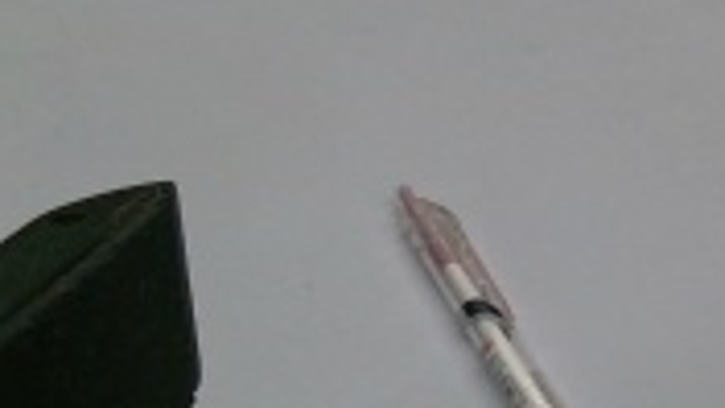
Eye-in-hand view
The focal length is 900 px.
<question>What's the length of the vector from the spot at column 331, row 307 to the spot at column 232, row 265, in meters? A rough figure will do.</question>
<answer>0.03</answer>
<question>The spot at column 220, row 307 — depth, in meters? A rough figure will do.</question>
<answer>0.26</answer>
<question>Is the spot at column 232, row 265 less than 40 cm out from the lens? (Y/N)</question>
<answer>Y.</answer>
